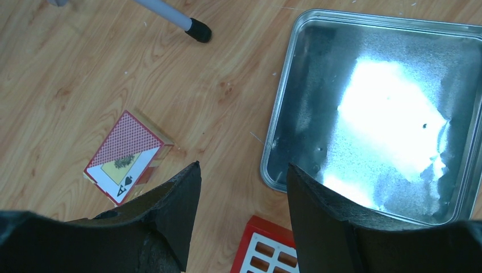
<question>how far in front of the tool tip is the metal tray @ (375, 125), along the approach</question>
<answer>Approximately 78 mm.</answer>
<question>What distance is the red-backed card box @ (136, 146) from the robot's fingertips?</question>
<answer>Approximately 170 mm.</answer>
<question>The metal tray @ (375, 125), left of the hand or right of it?</question>
<answer>Right.</answer>
